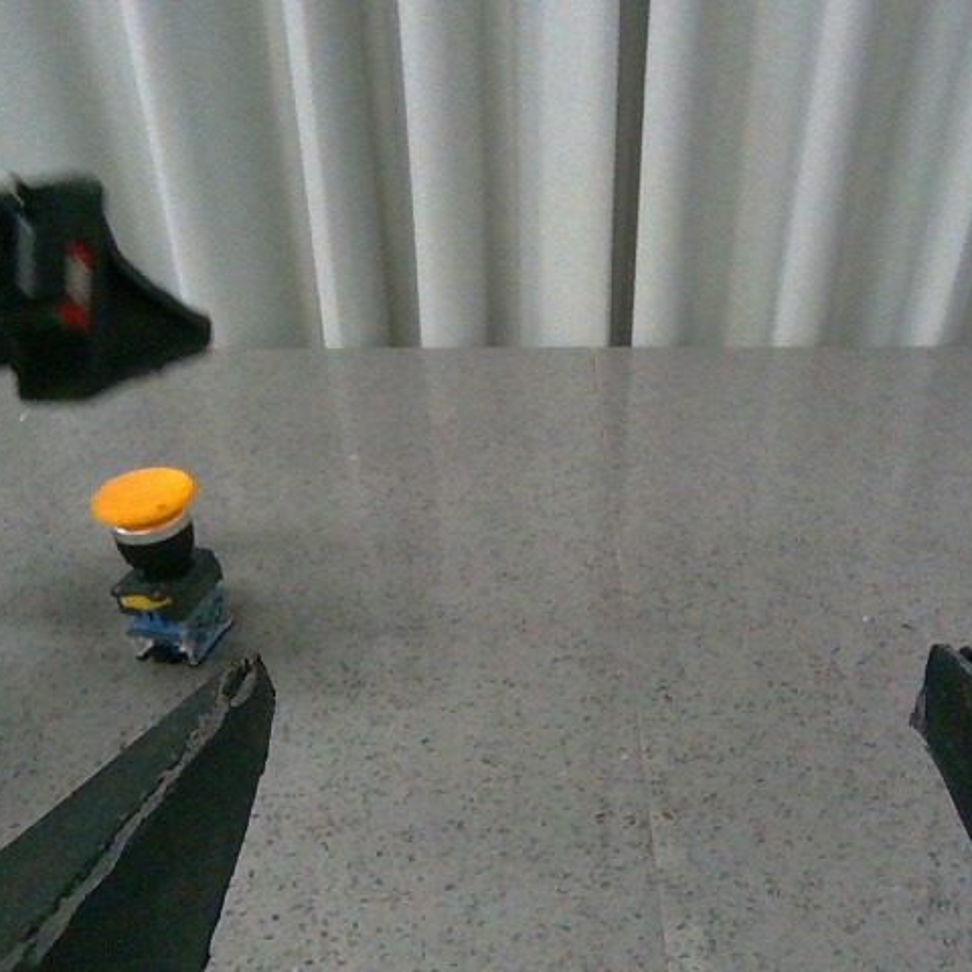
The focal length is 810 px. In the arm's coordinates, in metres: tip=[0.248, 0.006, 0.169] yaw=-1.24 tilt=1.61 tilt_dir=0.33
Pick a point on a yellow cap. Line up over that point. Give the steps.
Yellow cap: at (144, 497)
Going straight down, the gripper lands: below the image
Offset right in the image: about -0.150 m
Offset up in the image: about 0.196 m
Image right, in the arm's axes = (cos(yaw), sin(yaw)) = (cos(-1.24), sin(-1.24)) = (0.325, -0.946)
Image up, in the arm's axes = (-sin(yaw), cos(yaw)) = (0.946, 0.325)
Move = offset right * image right + offset up * image up = -0.150 * (0.325, -0.946) + 0.196 * (0.946, 0.325) = (0.137, 0.206) m
New position = tip + move = (0.248, 0.006) + (0.137, 0.206) = (0.385, 0.212) m
Distance to move = sqrt(0.137^2 + 0.206^2) = 0.247 m
Lined up before moving (within 0.02 m)? 0.247 >= 0.02, so no
